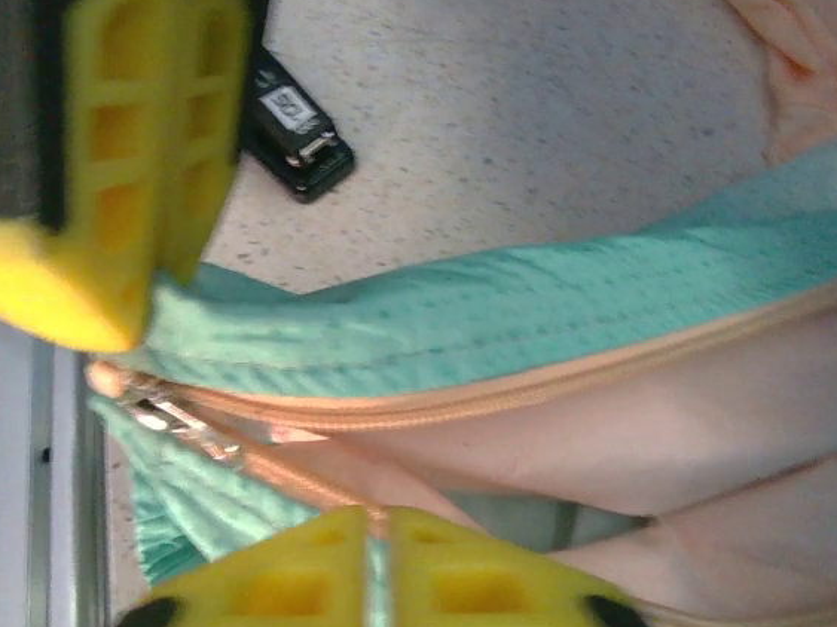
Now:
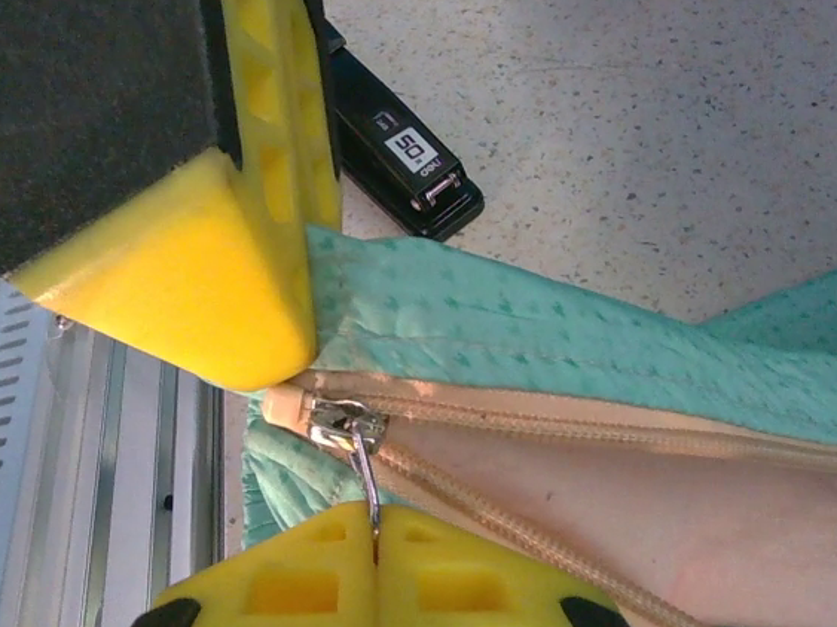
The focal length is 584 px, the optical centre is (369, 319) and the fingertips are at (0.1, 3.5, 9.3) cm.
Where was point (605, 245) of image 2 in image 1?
[464, 204]
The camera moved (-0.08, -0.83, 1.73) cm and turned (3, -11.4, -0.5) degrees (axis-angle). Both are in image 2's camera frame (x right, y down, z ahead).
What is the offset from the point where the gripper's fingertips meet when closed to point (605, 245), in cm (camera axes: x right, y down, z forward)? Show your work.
Match in image 1: (464, 204)
Lens distortion: small
Corrected for the turn = (464, 204) rotated by (-3, 11.4, 0.5) degrees = (588, 232)
Disparity in x = 588 - 605 = -17 px
Pixels from centre = 588 - 369 = 219 px
Depth = (focal length * move right - pixels from centre * move ahead) / disparity = (584 * (-0.08) - 219 * 1.73) / (-17) = (-46.72 - 378.87) / (-17) = -425.59 / (-17) = 25.0 cm
Right of the camera = (x - centre x) * depth / focal length = (605 - 369) * 25.0 / 584 = 10.1 cm
Down from the camera = (y - centre y) * depth / focal length = (245 - 319) * 25.0 / 584 = -3.2 cm
From the fingertips = (right, down, depth) - fingertips = (10.1, -3.2, 25.0) - (0.1, 3.5, 9.3) = (10.0, -6.7, 15.7) cm
Between the fingers? no
